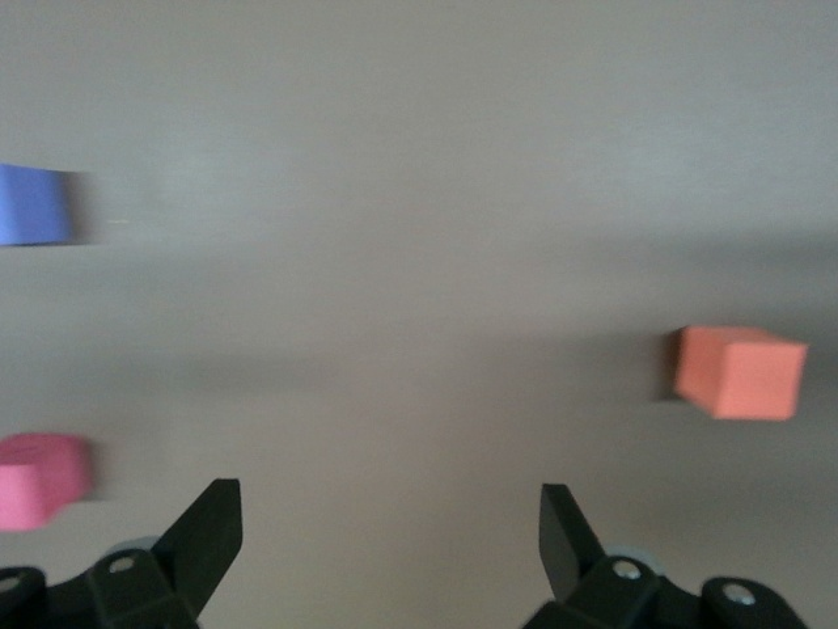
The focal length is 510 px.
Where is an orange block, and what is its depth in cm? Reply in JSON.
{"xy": [740, 372], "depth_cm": 38.7}
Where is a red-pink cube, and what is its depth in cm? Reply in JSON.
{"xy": [39, 478], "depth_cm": 42.2}
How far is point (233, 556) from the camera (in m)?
0.146
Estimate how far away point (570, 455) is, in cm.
46.5
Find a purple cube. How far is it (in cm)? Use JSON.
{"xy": [32, 205], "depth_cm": 39.2}
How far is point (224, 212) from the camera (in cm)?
42.9
